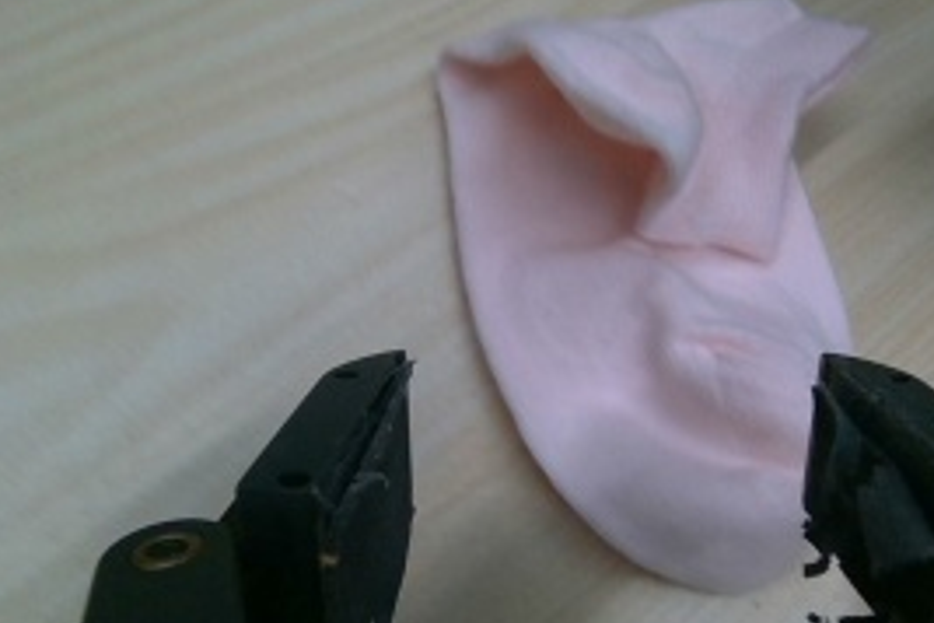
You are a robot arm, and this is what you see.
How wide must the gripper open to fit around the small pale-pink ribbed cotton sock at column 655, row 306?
3.1 in
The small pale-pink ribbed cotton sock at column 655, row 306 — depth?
5.7 in
